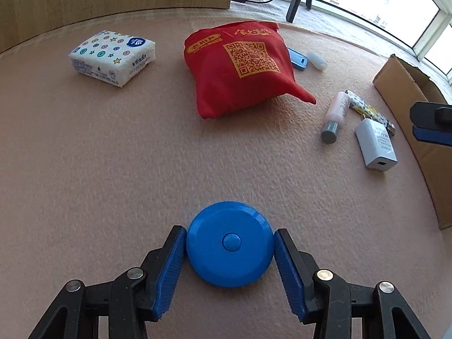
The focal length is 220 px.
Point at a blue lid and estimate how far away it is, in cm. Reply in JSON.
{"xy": [229, 243], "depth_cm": 11.1}
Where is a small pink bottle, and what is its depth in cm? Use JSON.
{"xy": [334, 120], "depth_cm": 18.0}
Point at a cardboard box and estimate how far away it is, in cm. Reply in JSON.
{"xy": [401, 87], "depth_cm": 22.1}
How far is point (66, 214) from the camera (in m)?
0.113
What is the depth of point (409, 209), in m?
0.176
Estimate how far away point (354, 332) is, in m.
0.112
